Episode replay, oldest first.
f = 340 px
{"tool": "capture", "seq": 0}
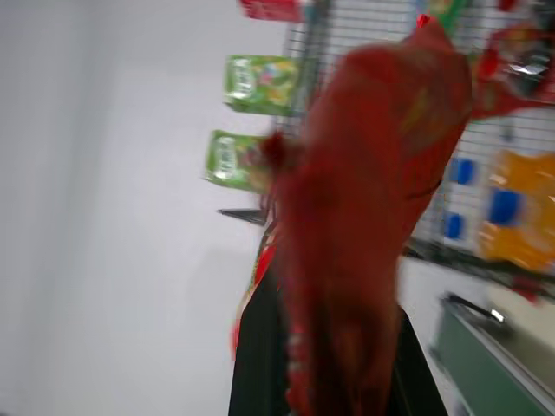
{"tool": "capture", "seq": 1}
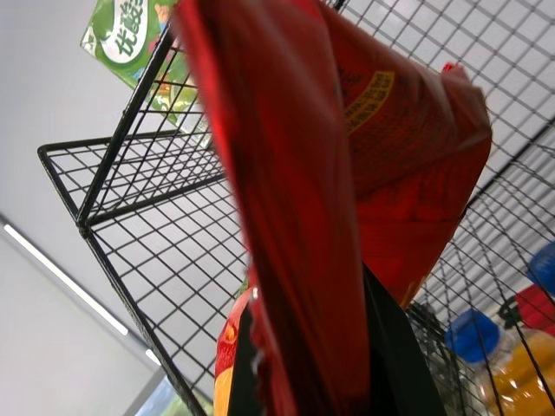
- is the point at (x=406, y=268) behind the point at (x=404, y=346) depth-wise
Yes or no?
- yes
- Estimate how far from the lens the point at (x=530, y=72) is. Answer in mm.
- About 494 millimetres.
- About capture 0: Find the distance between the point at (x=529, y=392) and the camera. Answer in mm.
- The depth is 342 millimetres.
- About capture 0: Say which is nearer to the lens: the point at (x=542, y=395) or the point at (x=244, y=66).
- The point at (x=542, y=395).
